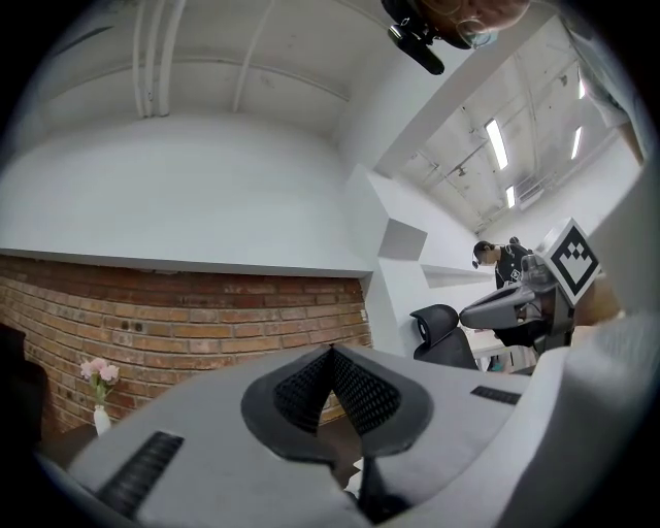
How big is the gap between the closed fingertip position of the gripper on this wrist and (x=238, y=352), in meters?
0.614

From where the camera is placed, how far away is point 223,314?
541 millimetres

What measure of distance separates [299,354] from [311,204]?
0.874m

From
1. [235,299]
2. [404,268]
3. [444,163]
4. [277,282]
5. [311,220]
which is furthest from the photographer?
[444,163]

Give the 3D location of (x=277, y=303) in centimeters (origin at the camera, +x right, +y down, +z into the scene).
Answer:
(-23.7, 17.8, 66.9)

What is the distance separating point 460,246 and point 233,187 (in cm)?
284.4

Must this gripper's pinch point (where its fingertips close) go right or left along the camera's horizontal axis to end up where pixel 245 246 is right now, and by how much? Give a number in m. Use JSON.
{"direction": "left", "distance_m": 0.342}

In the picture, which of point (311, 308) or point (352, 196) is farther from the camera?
point (352, 196)

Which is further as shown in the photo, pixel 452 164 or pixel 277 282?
pixel 452 164

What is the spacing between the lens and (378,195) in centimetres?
83.1

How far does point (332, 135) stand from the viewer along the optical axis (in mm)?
1559

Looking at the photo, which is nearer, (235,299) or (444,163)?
(235,299)

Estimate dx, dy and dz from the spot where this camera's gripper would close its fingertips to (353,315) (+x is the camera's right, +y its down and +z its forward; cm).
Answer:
(11.6, 22.5, 71.3)

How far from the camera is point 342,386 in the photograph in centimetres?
9.2

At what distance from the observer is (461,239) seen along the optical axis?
2.275 m

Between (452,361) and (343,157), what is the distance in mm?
1758

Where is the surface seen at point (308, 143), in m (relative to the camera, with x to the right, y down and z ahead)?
(-0.209, -1.159, 1.266)

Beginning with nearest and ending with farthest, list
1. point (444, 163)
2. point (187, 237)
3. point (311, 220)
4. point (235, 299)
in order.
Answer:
1. point (187, 237)
2. point (235, 299)
3. point (311, 220)
4. point (444, 163)

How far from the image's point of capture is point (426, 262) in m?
1.157

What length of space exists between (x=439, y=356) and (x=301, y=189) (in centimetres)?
112.1

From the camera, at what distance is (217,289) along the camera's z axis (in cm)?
56.8

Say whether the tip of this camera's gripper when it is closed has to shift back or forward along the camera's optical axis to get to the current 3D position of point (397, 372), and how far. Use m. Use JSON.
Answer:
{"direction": "back", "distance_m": 0.046}

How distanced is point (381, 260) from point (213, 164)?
3.567ft

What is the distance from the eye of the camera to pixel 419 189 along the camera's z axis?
7.714ft

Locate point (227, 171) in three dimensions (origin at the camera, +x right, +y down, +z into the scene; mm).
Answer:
(-562, -506, 682)

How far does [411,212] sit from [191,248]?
122.1 centimetres

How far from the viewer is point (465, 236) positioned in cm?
263.2
